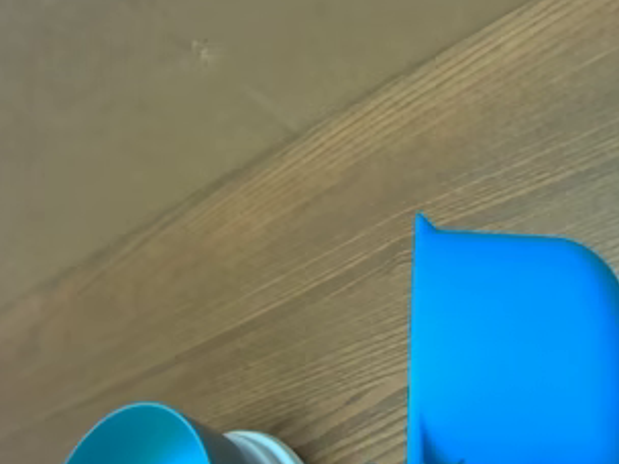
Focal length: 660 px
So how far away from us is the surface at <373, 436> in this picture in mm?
Around 429 millimetres.
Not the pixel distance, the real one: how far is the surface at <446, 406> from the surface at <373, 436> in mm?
Best guess: 352 millimetres.
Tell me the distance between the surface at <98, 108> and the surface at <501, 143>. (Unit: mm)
About 328 millimetres.
